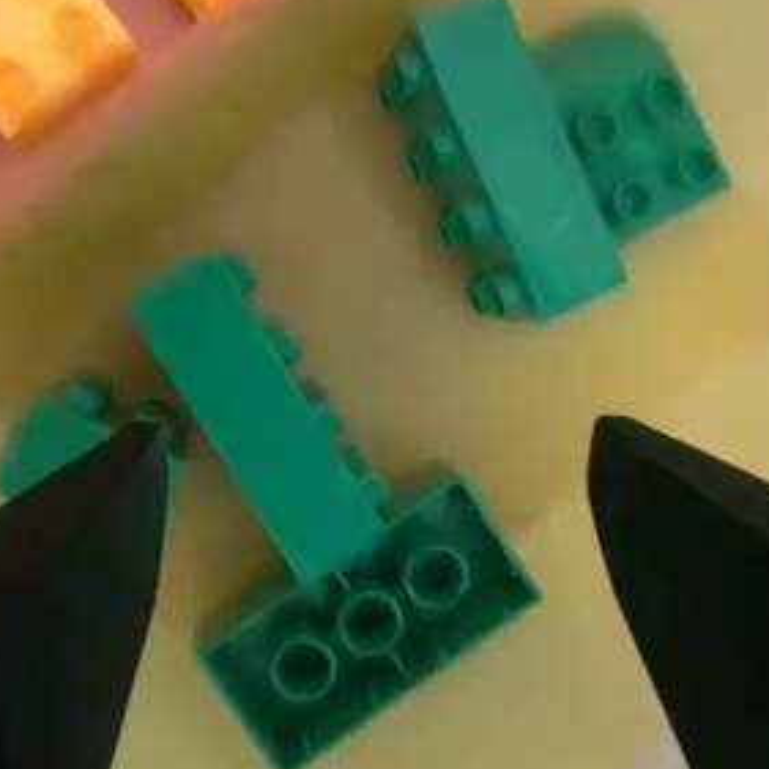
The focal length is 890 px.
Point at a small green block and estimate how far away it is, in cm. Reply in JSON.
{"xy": [633, 124], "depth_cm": 18.6}
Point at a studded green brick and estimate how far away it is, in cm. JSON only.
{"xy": [69, 422], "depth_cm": 16.7}
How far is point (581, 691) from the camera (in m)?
0.201
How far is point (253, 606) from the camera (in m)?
0.180
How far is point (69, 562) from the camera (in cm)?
7.3
